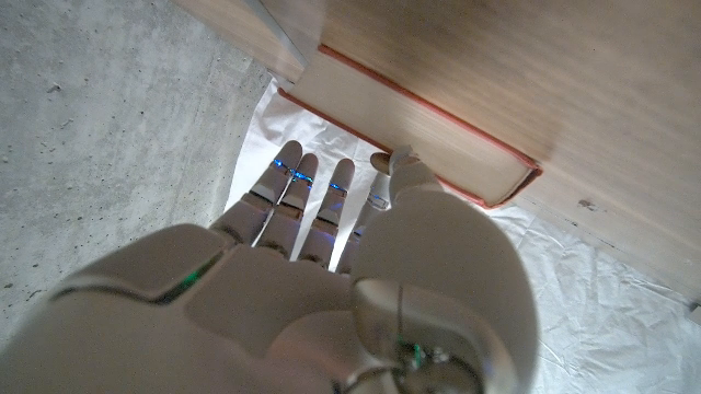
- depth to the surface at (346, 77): 152 mm
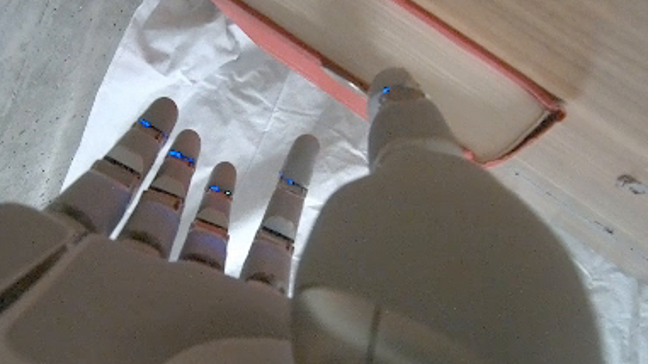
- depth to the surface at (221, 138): 680 mm
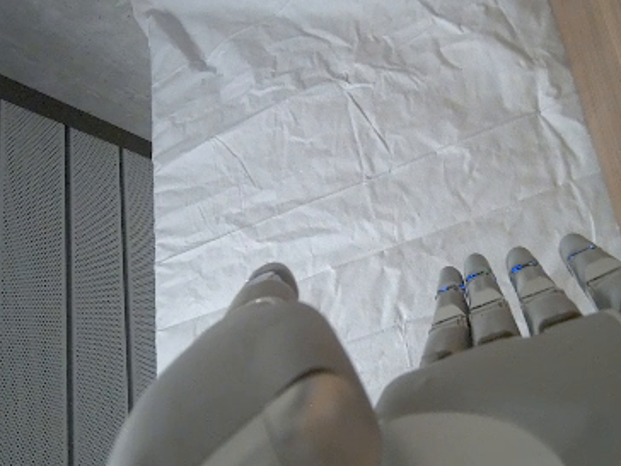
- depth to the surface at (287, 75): 779 mm
